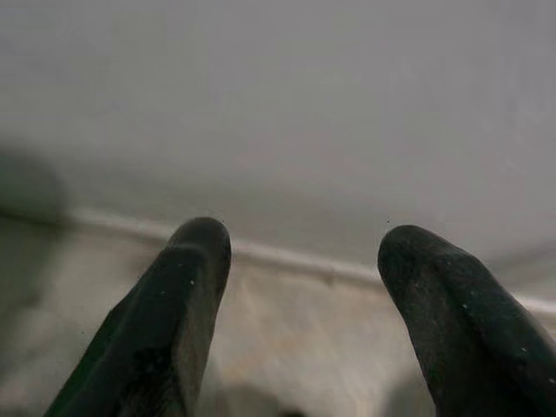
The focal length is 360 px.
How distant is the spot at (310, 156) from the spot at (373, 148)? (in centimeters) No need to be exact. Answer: Around 7 cm, point to point.
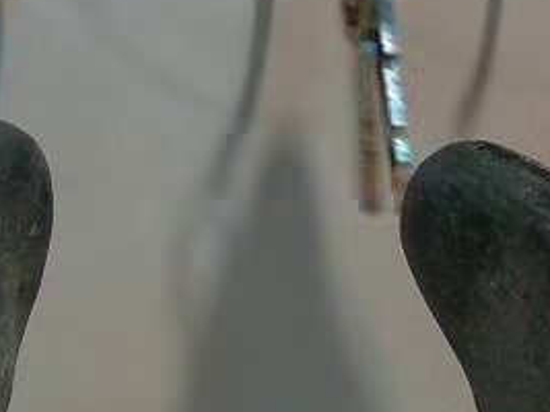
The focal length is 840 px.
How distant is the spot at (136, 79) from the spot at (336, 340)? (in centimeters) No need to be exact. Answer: Around 8 cm, point to point.
